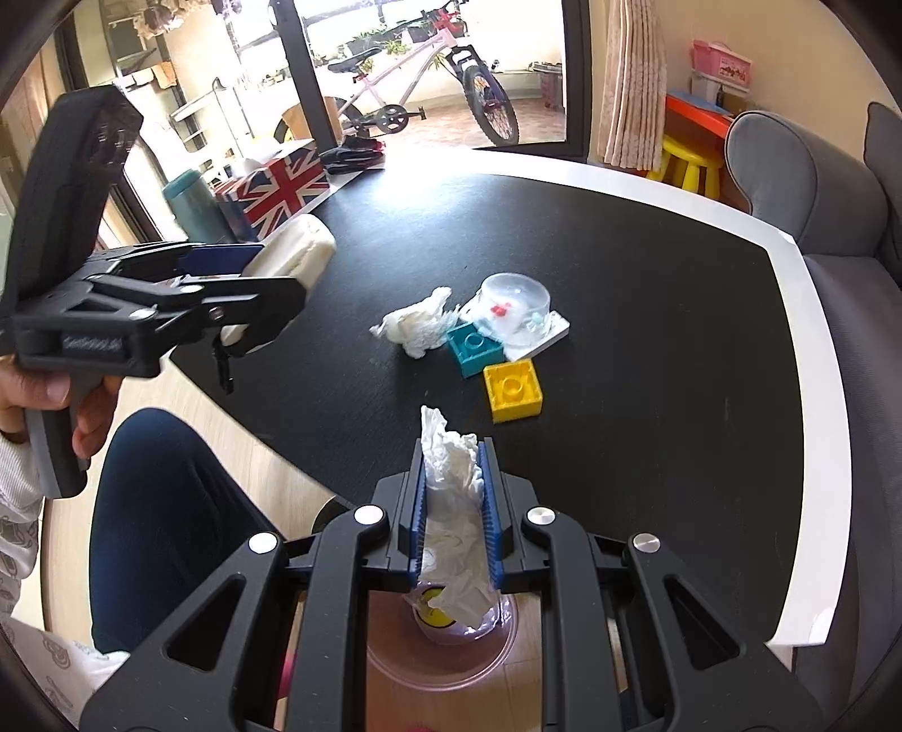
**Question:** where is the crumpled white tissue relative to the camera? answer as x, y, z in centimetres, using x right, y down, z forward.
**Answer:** [0.1, 4.1, 10.2]

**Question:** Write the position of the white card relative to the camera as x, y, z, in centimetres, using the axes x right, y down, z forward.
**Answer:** [7.1, -2.0, 24.8]

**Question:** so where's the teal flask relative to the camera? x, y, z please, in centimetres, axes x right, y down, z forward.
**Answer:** [-35.3, -21.2, 33.2]

